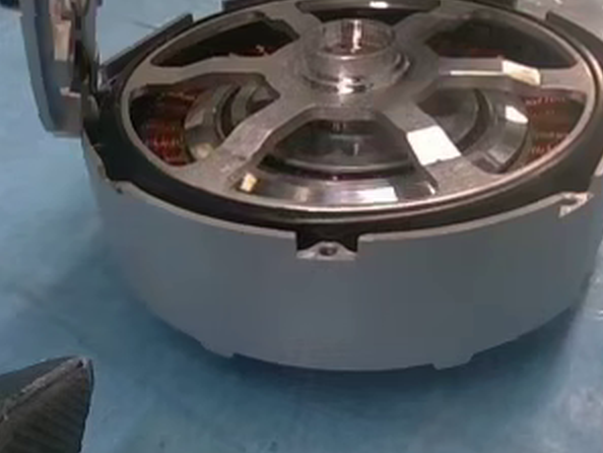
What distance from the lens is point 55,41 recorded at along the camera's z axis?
108 millimetres

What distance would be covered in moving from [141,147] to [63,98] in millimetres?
14

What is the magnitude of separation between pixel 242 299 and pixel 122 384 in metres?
0.032

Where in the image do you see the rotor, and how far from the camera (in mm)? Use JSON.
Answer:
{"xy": [360, 94], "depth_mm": 130}

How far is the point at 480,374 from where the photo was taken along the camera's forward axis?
131 mm

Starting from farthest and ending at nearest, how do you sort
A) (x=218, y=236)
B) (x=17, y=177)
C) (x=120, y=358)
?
(x=17, y=177) → (x=120, y=358) → (x=218, y=236)

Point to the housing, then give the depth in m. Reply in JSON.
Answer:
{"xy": [348, 259], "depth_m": 0.107}

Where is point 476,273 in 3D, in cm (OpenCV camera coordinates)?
(2.4, 0.7, 11.1)

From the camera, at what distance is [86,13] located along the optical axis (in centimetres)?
11.8

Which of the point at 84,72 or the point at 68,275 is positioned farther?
the point at 68,275

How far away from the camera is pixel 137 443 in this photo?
0.397ft

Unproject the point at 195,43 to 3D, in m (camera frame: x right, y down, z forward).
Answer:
(-0.020, -0.033, 0.152)

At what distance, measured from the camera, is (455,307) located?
11.4 cm

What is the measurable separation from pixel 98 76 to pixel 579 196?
0.075 metres

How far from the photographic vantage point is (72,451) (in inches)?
3.69

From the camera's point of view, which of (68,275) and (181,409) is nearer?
(181,409)

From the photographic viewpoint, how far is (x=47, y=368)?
92 millimetres

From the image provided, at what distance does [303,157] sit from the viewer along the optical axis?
0.123m

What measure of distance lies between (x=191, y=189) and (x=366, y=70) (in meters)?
0.038
